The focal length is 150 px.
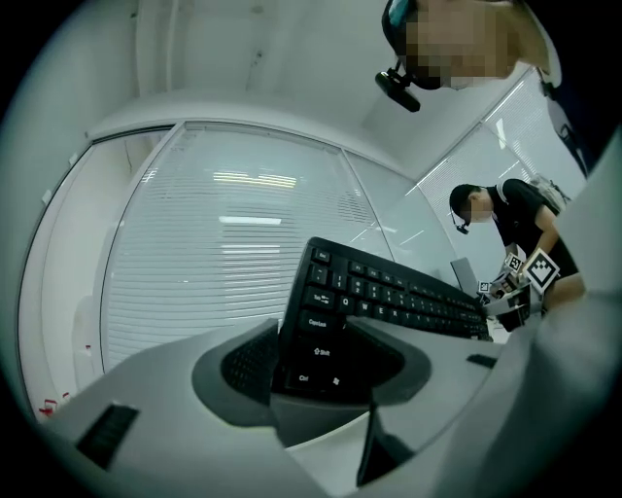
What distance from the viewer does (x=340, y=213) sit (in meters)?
0.737

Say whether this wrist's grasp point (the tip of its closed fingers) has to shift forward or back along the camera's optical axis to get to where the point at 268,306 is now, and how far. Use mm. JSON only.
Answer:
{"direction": "forward", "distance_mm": 314}

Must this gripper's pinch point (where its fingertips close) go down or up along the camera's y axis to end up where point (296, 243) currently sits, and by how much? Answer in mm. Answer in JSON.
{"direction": "up", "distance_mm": 71}

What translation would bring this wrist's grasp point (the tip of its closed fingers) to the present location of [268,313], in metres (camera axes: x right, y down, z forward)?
(-0.138, 0.145, 0.305)

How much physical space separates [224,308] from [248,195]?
1.487 ft

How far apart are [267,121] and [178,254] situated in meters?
1.085

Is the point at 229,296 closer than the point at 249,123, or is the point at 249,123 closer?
the point at 229,296

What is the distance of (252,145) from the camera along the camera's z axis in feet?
2.456

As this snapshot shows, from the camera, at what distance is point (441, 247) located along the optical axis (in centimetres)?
107.4

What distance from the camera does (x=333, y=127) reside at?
130.5 centimetres

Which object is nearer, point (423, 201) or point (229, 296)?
point (229, 296)

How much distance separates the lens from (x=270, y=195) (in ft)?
2.039

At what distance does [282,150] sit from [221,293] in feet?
2.887

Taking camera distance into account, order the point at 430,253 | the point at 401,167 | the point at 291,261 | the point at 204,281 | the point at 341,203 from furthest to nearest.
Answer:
the point at 401,167 → the point at 430,253 → the point at 341,203 → the point at 291,261 → the point at 204,281

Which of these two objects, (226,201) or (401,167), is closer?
(226,201)

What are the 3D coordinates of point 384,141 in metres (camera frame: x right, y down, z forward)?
(0.954, -1.403, 1.565)

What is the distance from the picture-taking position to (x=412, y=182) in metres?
1.499

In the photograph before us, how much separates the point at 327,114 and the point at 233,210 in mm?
1507

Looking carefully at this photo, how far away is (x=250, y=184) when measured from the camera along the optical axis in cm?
60.9

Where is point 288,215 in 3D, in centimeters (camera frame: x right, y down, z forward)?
(-9.9, -13.9, 60.7)

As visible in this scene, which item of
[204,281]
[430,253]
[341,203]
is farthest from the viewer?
[430,253]

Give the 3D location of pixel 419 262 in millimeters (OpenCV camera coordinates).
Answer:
(695, 89, 825)

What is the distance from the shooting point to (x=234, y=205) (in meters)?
0.532

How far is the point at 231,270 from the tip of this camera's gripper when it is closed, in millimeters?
411

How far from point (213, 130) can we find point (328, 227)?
0.981m

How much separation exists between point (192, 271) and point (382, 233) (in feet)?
2.920

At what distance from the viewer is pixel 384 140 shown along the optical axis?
5.095ft
